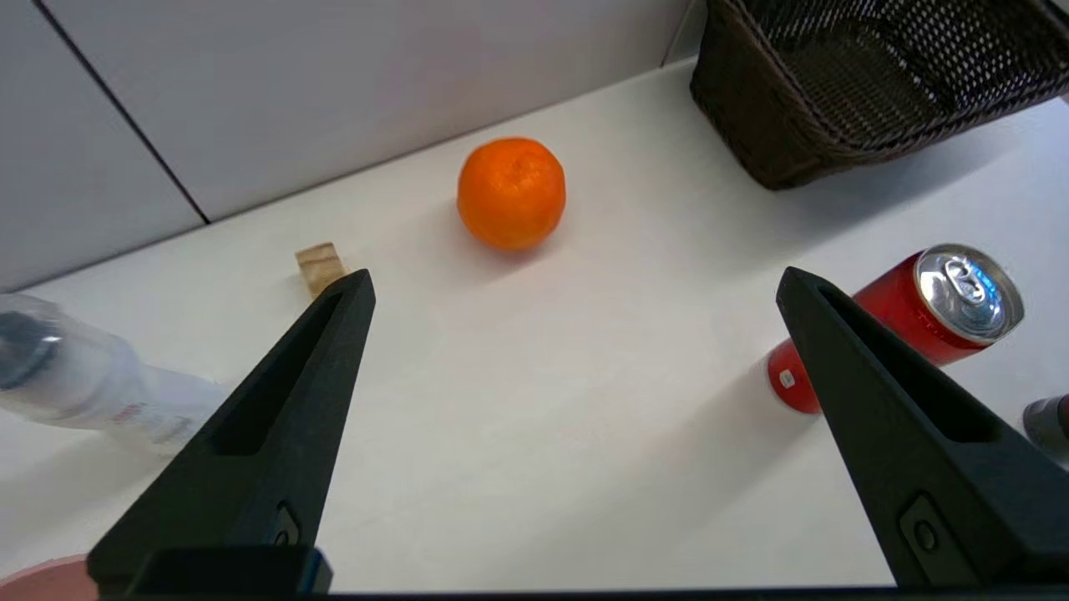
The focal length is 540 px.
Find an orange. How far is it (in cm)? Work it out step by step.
Pixel: (511, 193)
Edge pixels: (511, 137), (511, 252)
Span in the image = 252 − 137 = 115 px
Physical span ≈ 7.6 cm
Distance from the camera = focal length × physical span ÷ span in the image = 540 × 7.6 ÷ 115 = 35.7 cm
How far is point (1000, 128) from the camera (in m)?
0.53
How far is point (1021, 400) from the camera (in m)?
0.41
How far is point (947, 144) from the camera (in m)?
0.52
